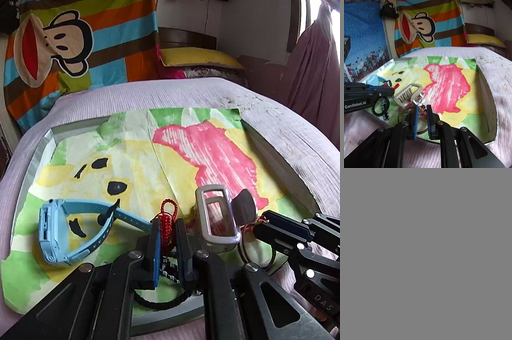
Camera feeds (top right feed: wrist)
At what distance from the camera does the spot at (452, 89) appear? About 193 millimeters from the camera.
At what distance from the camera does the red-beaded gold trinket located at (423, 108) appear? About 125 millimeters from the camera.
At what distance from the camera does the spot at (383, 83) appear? About 192 millimeters from the camera.
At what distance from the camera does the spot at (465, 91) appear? About 181 millimeters from the camera.
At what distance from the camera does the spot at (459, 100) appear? About 164 millimeters from the camera.
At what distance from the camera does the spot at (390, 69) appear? About 307 millimeters from the camera.
